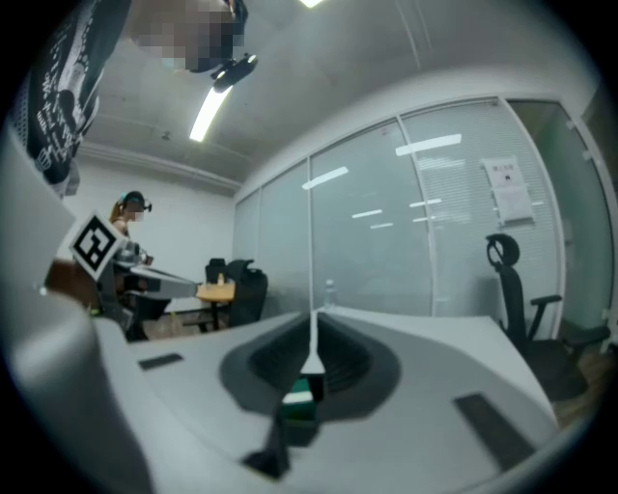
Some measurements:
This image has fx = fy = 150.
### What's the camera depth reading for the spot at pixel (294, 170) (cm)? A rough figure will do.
roughly 186 cm

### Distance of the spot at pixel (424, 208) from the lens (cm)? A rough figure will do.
roughly 89 cm

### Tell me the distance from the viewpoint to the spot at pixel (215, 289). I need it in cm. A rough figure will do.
roughly 153 cm

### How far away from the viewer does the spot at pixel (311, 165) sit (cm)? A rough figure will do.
roughly 167 cm

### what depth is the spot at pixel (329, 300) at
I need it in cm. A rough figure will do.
roughly 70 cm

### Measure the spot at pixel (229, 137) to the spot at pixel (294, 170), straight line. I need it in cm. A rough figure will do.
roughly 191 cm

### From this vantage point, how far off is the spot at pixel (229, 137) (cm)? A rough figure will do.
roughly 232 cm

